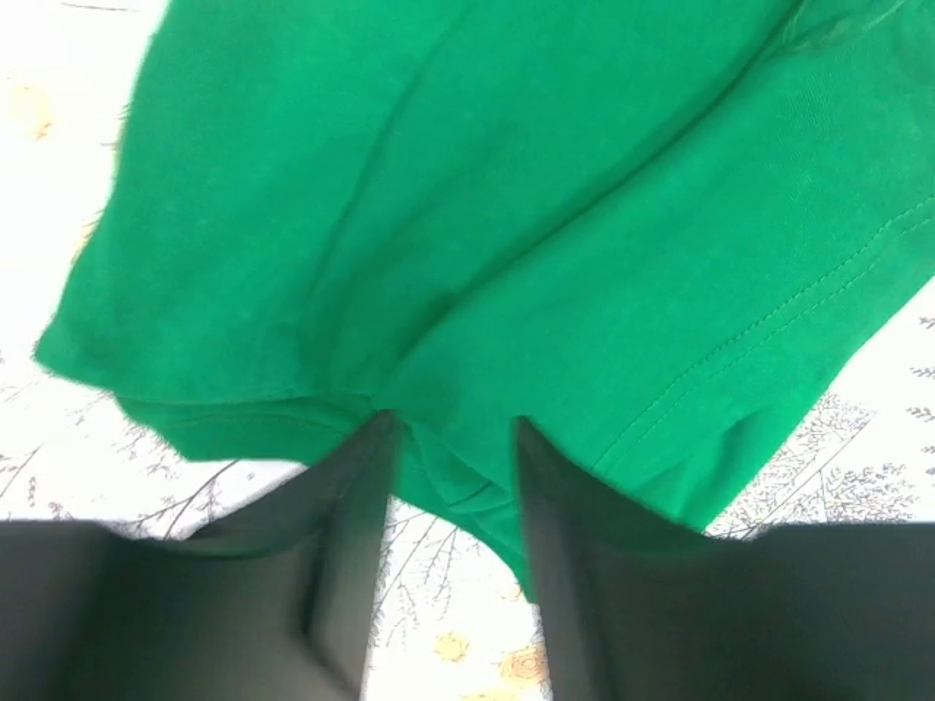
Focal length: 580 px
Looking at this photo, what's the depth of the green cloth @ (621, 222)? 17.2 centimeters.
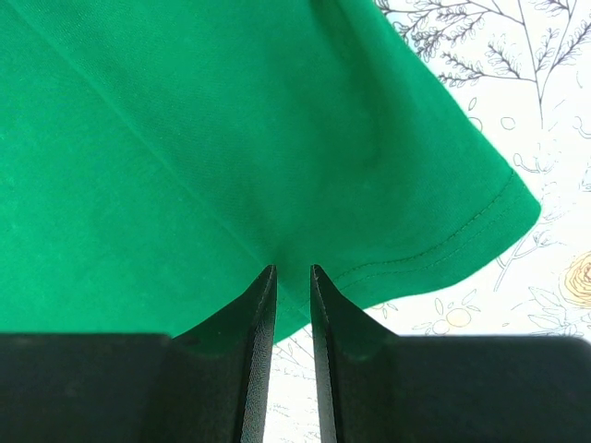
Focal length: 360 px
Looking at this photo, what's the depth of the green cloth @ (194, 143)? 14.5 centimeters.
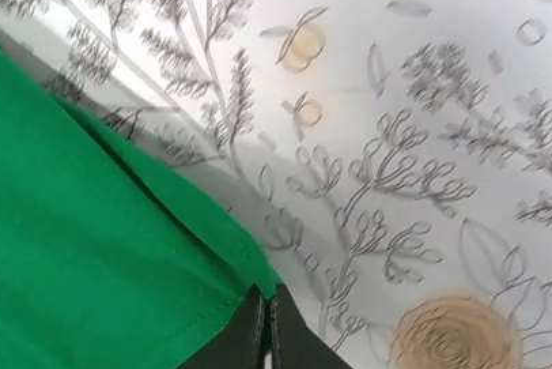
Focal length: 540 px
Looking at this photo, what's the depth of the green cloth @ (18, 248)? 18.6 centimeters.
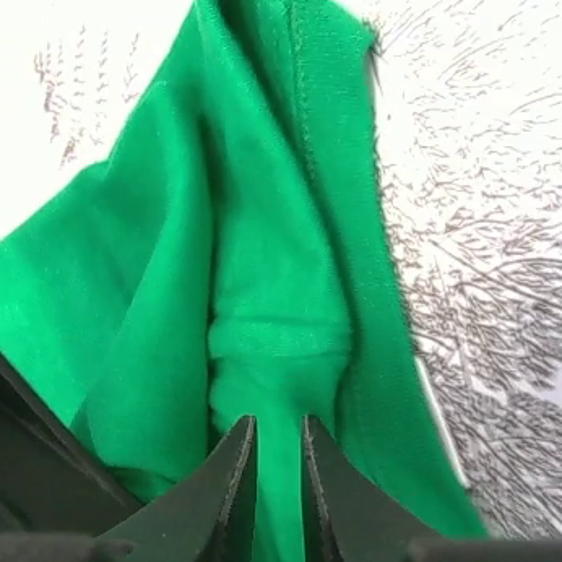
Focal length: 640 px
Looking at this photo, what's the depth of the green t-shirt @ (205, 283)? 18.0 centimeters.
